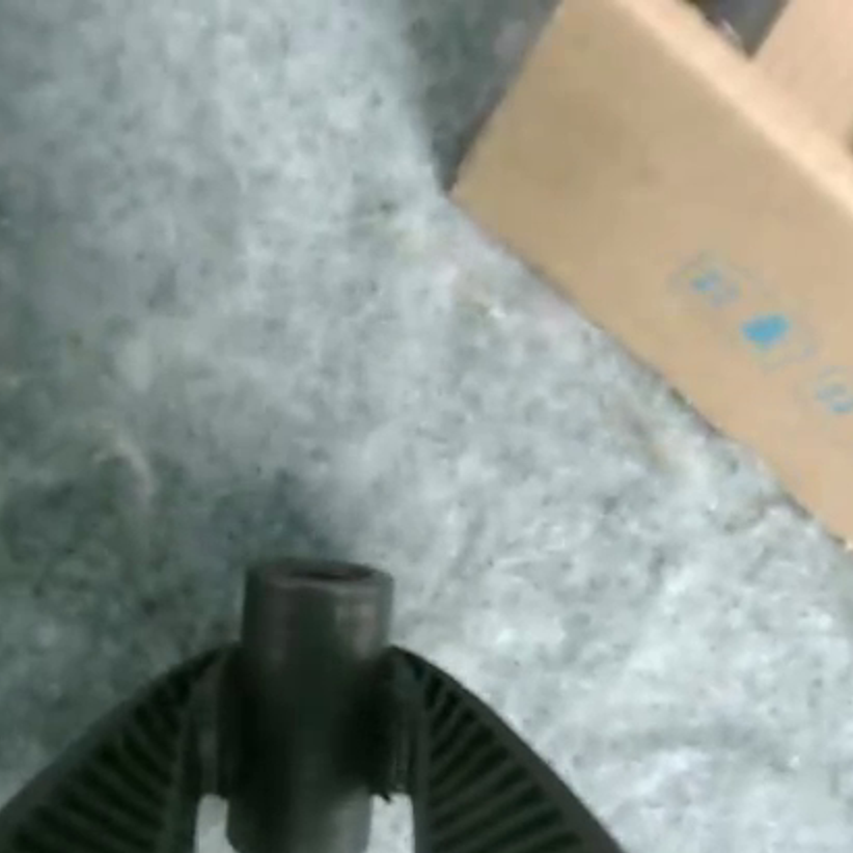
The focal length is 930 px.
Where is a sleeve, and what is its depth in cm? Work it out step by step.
Location: (316, 611)
Edge pixels: (218, 713), (389, 713)
Apparent size = 389 − 218 = 171 px
Actual size ≈ 2.0 cm
Depth = focal length × actual size / apparent size = 930 × 2.0 / 171 = 10.9 cm
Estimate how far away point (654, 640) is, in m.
0.141
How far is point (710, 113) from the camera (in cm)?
10.2
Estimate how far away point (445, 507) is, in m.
0.138
